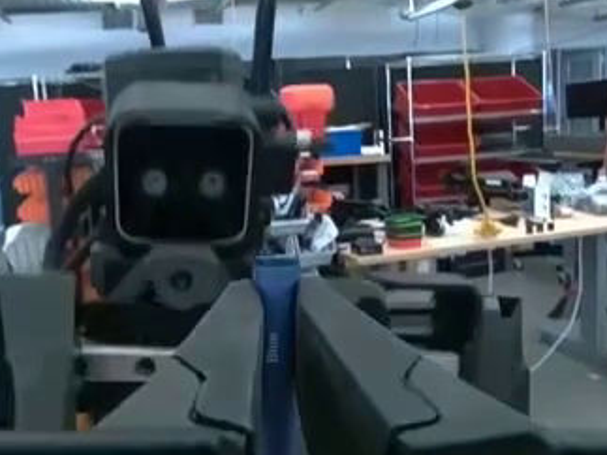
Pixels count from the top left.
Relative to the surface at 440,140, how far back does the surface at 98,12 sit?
About 0.67m.
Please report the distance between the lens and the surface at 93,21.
Roughly 4.93m.
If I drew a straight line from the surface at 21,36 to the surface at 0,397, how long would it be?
Somewhere around 5.50m.
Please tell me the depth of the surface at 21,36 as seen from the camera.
Approximately 4.85m.
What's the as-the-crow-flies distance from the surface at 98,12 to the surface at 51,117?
Estimated: 2.94m.
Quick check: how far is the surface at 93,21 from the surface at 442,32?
Close to 2.95m.
